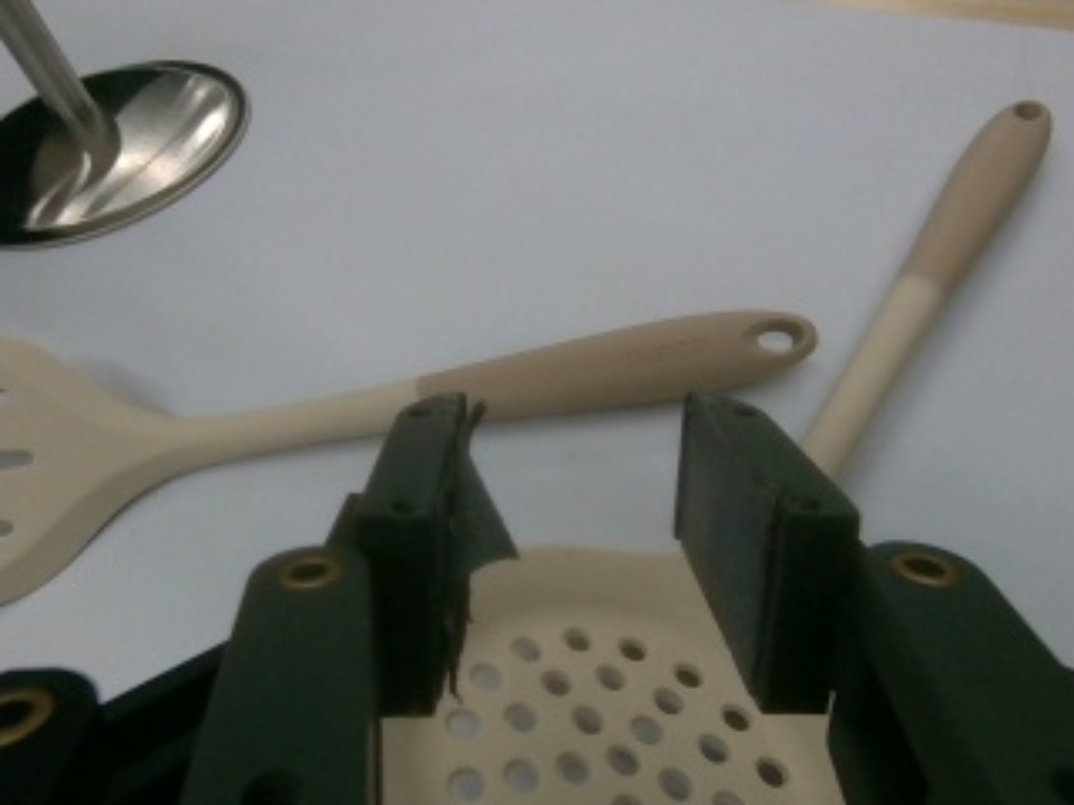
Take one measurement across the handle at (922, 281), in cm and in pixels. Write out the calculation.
Physical size ~ 1.5 cm
Opposite edges: (903, 269), (948, 298)
Size in the image = sqrt((948 - 903)**2 + (298 - 269)**2) = 54 px
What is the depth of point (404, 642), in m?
0.08
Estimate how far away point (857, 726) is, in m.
0.07
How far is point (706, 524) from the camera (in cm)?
9.8
